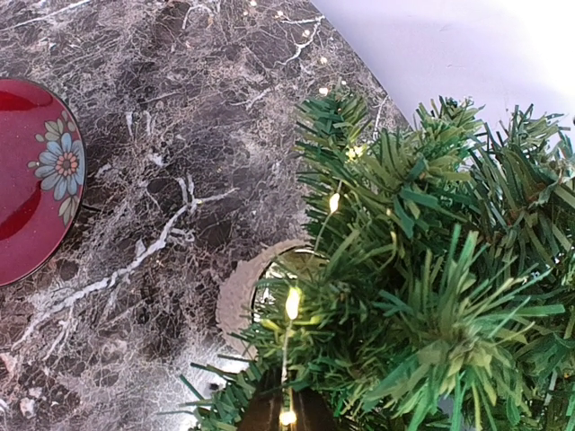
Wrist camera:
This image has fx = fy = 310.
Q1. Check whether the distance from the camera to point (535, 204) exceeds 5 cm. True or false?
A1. true

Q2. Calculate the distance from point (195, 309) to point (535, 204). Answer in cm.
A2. 23.1

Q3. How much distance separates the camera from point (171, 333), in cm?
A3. 21.7

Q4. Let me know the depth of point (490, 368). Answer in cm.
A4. 6.3

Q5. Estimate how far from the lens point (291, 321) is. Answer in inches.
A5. 3.6

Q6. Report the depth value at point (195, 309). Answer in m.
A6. 0.233

